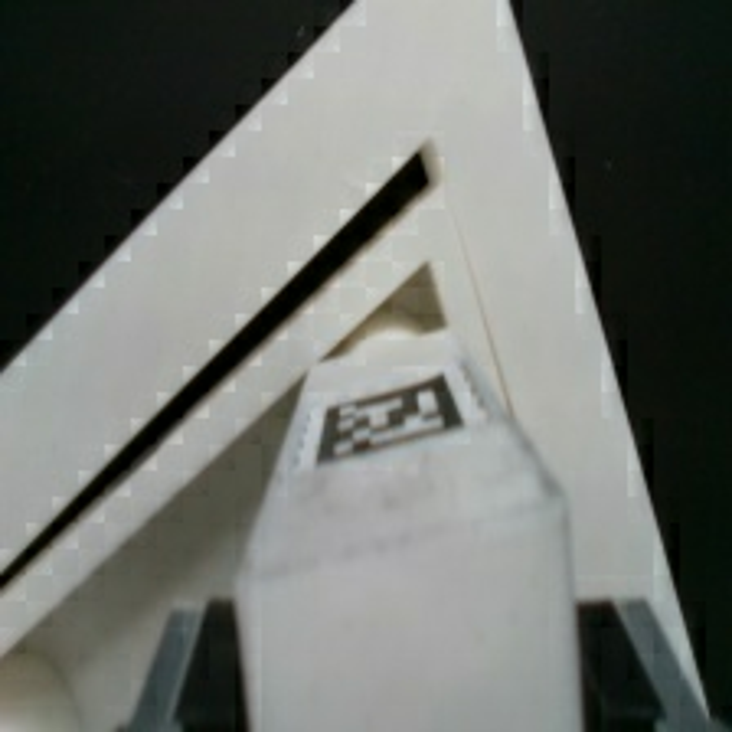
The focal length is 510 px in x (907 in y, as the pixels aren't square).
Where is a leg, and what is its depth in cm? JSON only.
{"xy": [400, 540], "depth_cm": 4.9}
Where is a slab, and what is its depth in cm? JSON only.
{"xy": [171, 325], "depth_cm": 10.9}
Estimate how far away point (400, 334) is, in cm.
11.4
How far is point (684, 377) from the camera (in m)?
0.14
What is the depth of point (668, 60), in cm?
13.0
